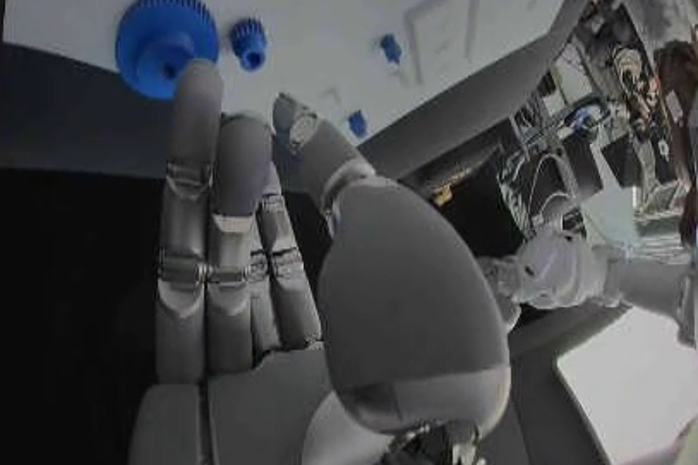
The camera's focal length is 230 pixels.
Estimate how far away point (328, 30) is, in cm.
14.9
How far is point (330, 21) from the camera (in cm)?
14.2
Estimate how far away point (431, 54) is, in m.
0.199
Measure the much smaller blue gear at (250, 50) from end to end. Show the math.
True size ≈ 2.8 cm
Opposite edges: (242, 19), (256, 69)
Size in pixels = sqrt((256 - 242)^2 + (69 - 19)^2) = 52 px
